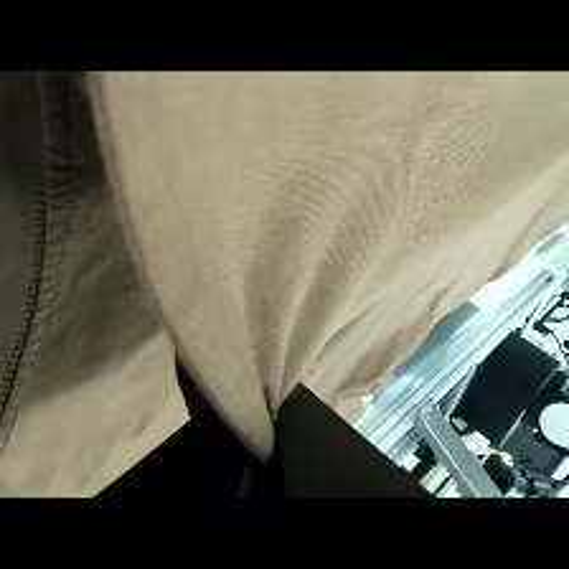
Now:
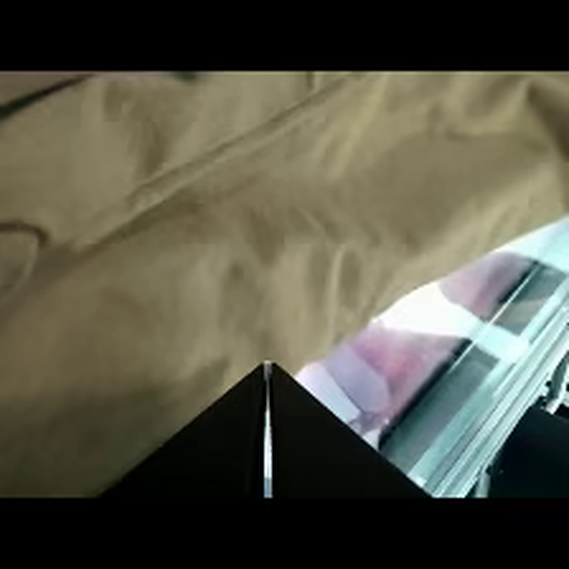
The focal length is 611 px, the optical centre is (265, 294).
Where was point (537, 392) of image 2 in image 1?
[519, 322]
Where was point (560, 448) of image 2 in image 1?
[532, 361]
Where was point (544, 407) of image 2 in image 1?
[521, 335]
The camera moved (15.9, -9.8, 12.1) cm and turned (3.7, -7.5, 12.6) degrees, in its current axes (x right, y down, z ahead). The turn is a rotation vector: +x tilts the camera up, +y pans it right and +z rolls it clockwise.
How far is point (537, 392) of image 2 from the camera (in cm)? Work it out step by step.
Match in image 1: (519, 322)
Lens distortion: small
Without the rotation = (519, 322) rotated by (-3.7, 7.5, -12.6) degrees = (623, 295)
Shift in y = 295 - 392 = -97 px
Pixels from centre = 295 - 294 = 1 px
Depth = (focal length · move down - pixels from centre · move ahead) / shift = (611 · (-9.8) - 1 · 12.1) / (-97) = (-5987.8 - 12.1) / (-97) = -5999.9 / (-97) = 61.9 cm
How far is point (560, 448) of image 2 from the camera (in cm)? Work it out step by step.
Match in image 1: (532, 361)
Lens distortion: small
Without the rotation = (532, 361) rotated by (-3.7, 7.5, -12.6) degrees = (649, 333)
Shift in y = 333 - 448 = -115 px
Pixels from centre = 333 - 294 = 39 px
Depth = (focal length · move down - pixels from centre · move ahead) / shift = (611 · (-9.8) - 39 · 12.1) / (-115) = (-5987.8 - 471.9) / (-115) = -6459.7 / (-115) = 56.2 cm
